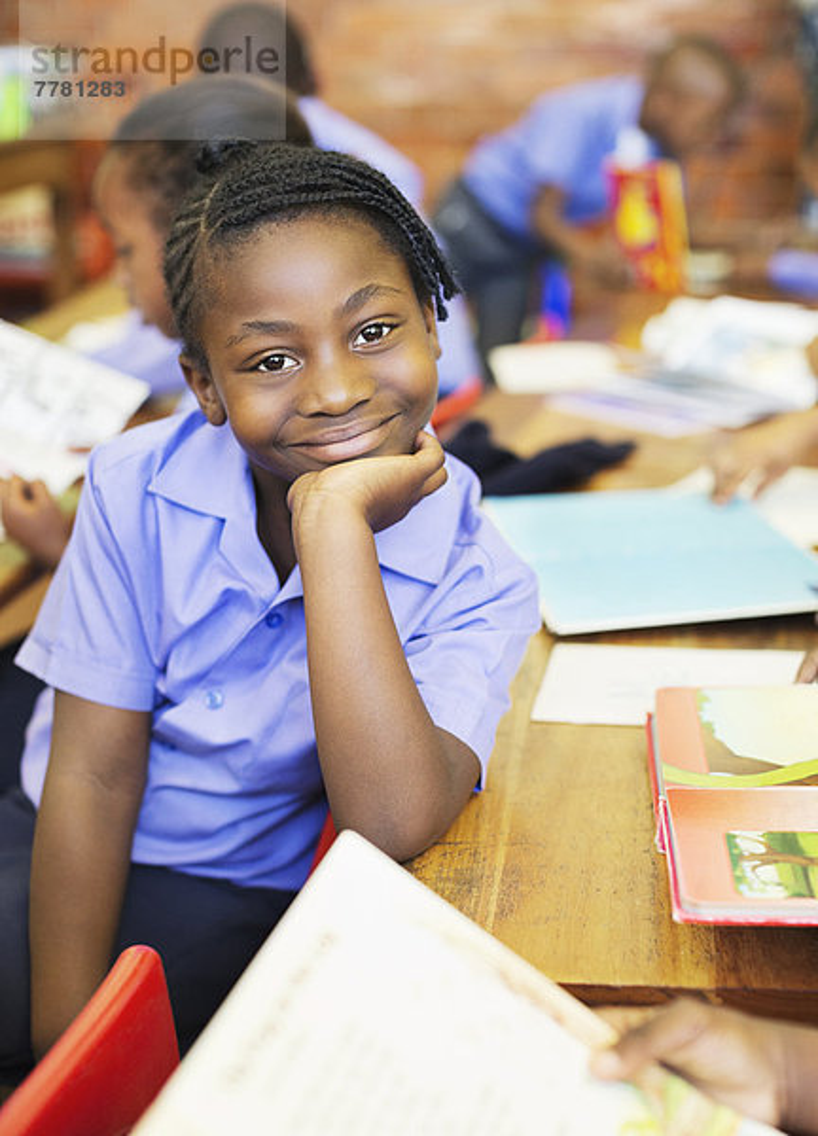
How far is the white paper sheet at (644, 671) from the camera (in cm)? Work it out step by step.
Opposite edges: (543, 674), (794, 683)
Actual size ≈ 23.6 cm
Size in pixels = √((794 - 543)² + (683 - 674)²) = 251 px
Focal length ≈ 1160 px
Depth = focal length · actual size / size in pixels = 1160 · 23.6 / 251 = 109.1 cm
